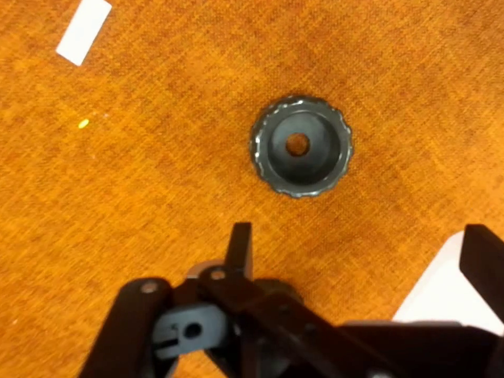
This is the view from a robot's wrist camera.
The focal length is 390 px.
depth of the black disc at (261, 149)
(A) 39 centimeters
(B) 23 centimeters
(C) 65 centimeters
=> B
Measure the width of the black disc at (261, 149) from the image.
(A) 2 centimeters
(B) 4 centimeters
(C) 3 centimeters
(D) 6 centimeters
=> D
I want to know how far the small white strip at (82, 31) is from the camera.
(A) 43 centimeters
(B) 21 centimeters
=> B
